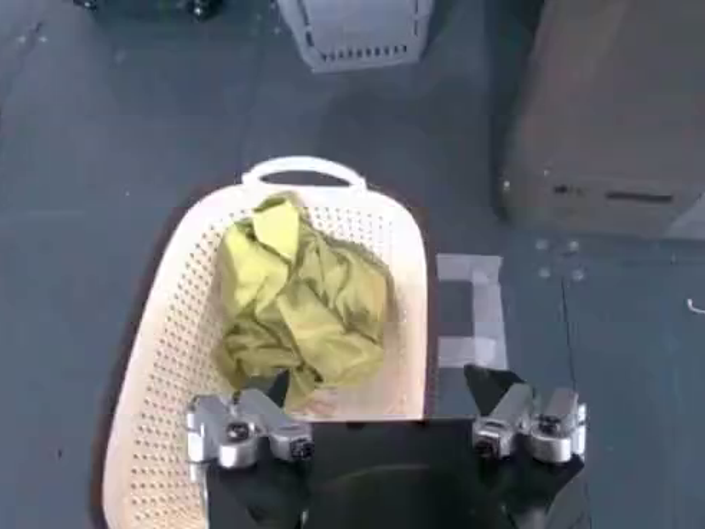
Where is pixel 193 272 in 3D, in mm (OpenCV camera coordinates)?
(-177, 9, 529)

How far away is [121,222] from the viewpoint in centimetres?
75.1

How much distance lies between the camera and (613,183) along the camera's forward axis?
567 mm

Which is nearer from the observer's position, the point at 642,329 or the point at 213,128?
the point at 642,329

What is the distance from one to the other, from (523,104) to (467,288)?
0.254m

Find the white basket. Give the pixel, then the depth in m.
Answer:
(188,360), 0.534 m

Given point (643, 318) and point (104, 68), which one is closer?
point (643, 318)

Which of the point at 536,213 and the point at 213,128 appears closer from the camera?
the point at 536,213

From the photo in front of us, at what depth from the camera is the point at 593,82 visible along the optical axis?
44.7 centimetres

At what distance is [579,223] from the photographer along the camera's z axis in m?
0.651

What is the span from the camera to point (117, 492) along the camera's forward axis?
39.9 cm

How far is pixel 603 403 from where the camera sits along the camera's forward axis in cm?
57.2

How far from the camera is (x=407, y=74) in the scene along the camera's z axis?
2.752 feet

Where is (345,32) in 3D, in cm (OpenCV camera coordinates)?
(-1.1, -37.8, 77.5)

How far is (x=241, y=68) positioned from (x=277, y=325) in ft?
1.761

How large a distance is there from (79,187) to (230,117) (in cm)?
27.3

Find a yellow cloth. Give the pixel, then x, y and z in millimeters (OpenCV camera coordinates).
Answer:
(297, 296), at (-64, 38, 558)

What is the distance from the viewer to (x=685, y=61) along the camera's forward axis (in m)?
0.409

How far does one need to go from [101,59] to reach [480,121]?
0.719 meters
